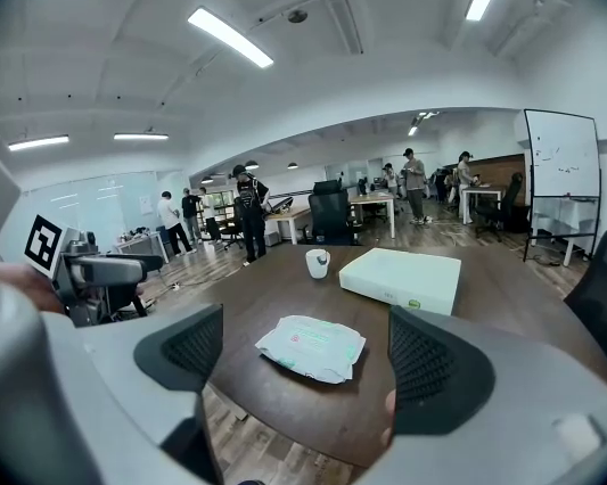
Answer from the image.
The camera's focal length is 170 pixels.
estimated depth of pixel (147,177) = 3.75 m.
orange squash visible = N.
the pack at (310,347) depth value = 0.32 m.
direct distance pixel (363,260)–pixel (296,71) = 3.92 m.
